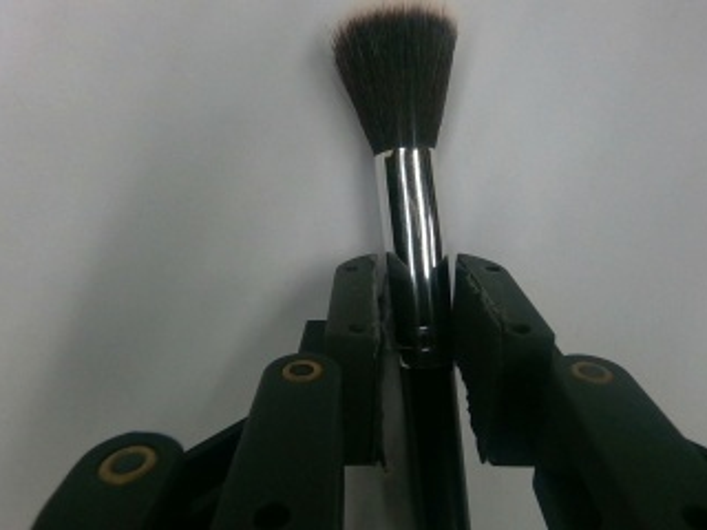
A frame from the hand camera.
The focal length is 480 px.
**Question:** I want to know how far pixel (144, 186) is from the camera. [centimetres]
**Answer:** 11.3

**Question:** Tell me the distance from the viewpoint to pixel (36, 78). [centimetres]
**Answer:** 11.3

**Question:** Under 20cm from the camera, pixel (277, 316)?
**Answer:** Yes

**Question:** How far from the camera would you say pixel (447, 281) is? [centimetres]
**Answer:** 9.3

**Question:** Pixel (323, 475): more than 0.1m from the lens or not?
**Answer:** No

